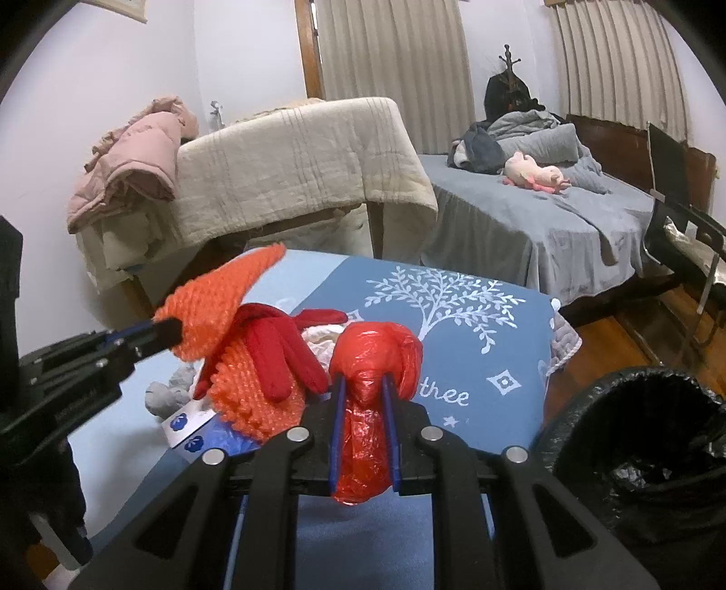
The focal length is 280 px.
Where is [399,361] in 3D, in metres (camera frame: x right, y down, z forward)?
(0.017, 0.024, 0.131)

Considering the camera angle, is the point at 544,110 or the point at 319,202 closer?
the point at 319,202

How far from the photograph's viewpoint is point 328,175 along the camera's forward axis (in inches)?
24.14

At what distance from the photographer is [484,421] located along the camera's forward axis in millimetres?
203

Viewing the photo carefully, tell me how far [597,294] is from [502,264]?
0.505 metres

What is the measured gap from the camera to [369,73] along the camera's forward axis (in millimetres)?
1841

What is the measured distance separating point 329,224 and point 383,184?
152.2 cm

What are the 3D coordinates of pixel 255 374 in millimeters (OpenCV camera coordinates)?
(-72, 43, 172)

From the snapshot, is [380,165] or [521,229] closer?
[380,165]

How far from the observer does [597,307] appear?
0.869 m

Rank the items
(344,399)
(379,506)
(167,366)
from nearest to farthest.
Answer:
(344,399) → (379,506) → (167,366)

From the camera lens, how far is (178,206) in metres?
0.577

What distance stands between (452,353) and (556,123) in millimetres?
1656

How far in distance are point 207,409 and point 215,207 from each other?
60.1 cm

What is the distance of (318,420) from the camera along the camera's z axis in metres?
0.089

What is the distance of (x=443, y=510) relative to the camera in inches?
1.98

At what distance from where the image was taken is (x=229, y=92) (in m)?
1.713

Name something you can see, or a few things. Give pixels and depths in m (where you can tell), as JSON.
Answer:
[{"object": "black-lined bin", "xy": [635, 435]}, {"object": "pink jacket", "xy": [132, 167]}, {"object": "grey bed", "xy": [544, 213], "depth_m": 0.709}, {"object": "red glove", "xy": [272, 344], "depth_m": 0.196}, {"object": "crumpled red plastic bag", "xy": [376, 349], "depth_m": 0.128}]
